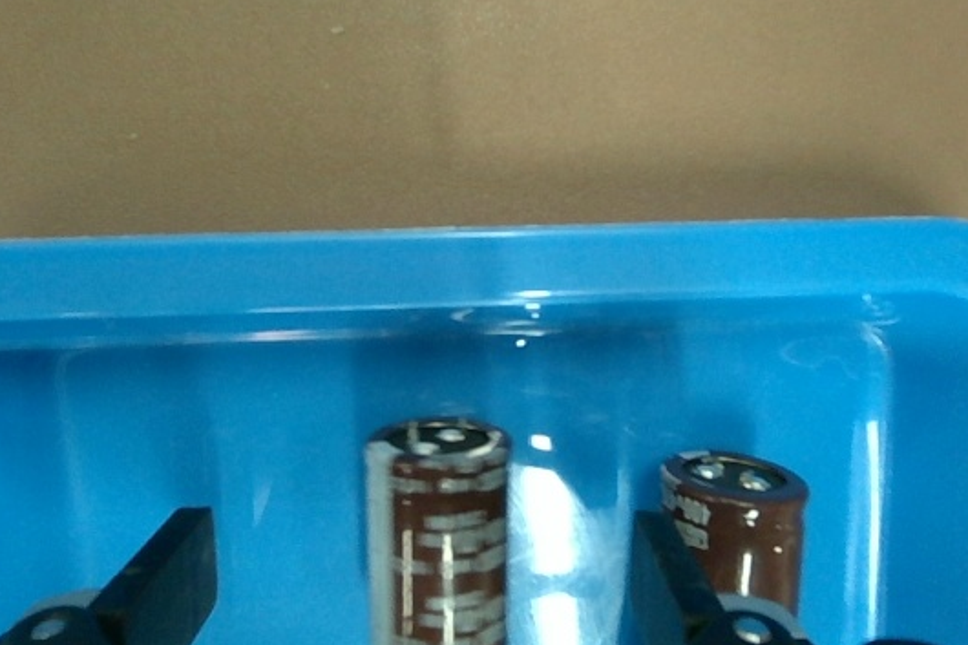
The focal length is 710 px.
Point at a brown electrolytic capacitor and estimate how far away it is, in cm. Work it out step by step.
Pixel: (439, 552)
Edge pixels: (368, 550), (506, 550)
Size in pixels = 506 − 368 = 138 px
Physical size ≈ 2.8 cm
Distance = focal length × physical size ÷ size in pixels = 710 × 2.8 ÷ 138 = 14.4 cm
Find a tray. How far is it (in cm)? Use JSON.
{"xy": [428, 267], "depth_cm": 12.5}
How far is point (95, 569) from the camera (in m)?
0.160
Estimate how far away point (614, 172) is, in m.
0.160
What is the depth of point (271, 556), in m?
0.163
